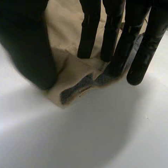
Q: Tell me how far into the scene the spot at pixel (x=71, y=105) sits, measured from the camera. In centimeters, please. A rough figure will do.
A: 30
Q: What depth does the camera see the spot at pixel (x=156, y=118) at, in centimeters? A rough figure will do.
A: 29
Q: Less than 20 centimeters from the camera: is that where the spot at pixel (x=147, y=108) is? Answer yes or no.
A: no
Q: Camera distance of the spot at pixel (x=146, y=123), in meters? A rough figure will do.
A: 0.28
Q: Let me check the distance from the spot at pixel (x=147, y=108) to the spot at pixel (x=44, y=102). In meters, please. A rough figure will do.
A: 0.23
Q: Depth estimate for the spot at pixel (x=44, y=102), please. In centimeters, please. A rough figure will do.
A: 30
